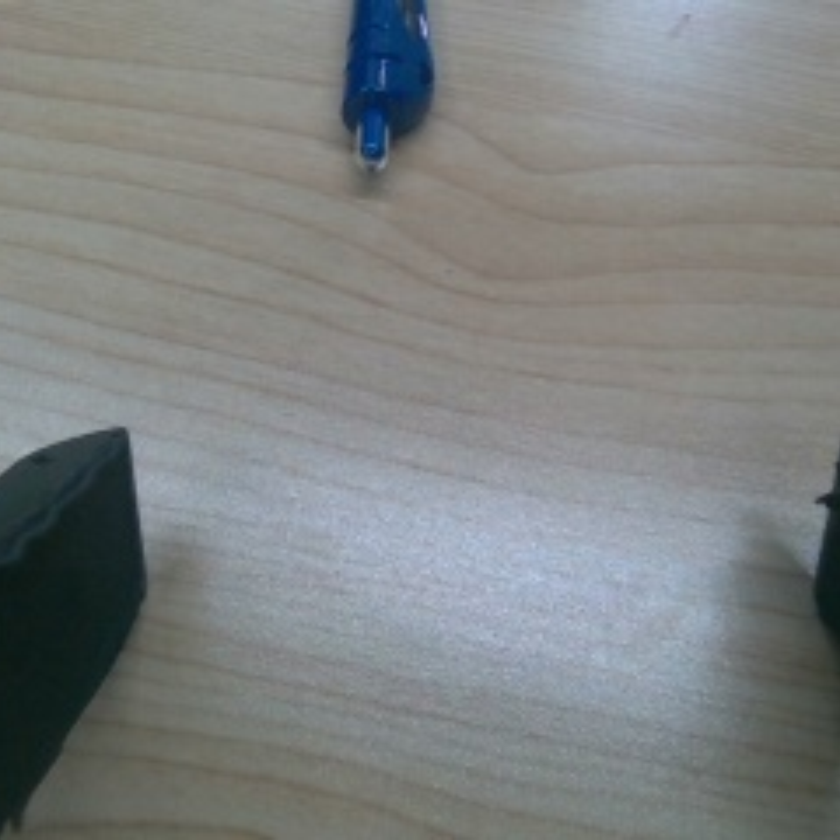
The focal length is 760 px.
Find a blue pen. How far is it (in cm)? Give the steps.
Location: (390, 64)
Edges: (348, 85), (432, 85)
Size in the image = 432 - 348 = 84 px
Real size ≈ 1.5 cm
Depth = focal length × real size / size in the image = 760 × 1.5 / 84 = 13.6 cm
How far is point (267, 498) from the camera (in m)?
0.107
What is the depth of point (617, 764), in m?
0.091
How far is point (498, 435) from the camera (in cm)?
11.1
